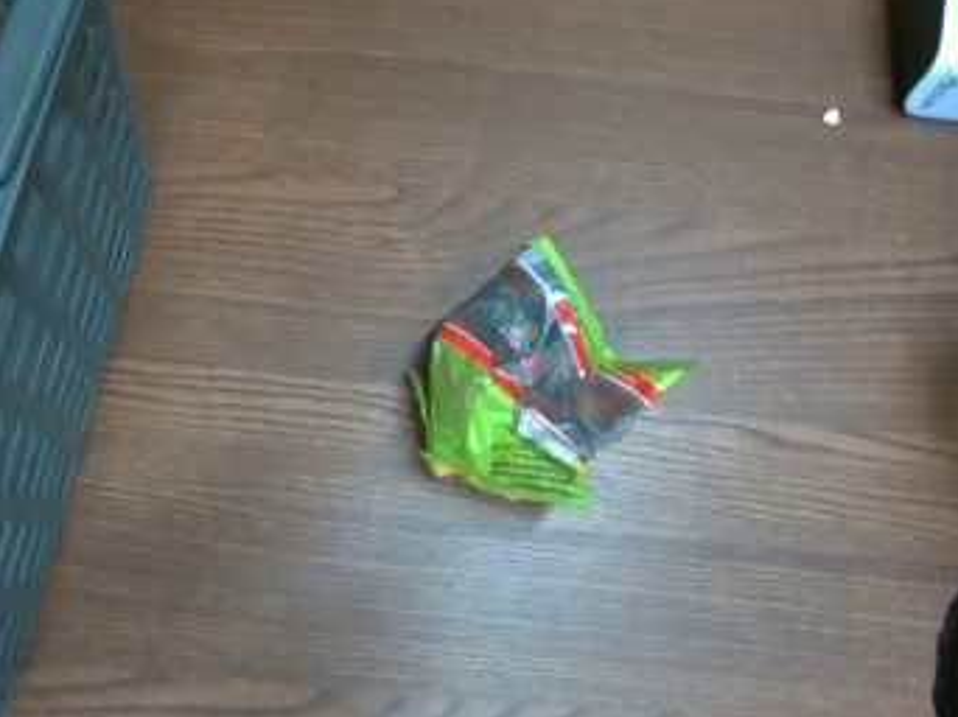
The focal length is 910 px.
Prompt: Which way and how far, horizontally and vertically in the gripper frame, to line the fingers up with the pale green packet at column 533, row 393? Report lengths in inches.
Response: Right: 1.8 in / down: 7.1 in.

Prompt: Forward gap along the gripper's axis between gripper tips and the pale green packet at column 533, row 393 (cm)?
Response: 34.4 cm.

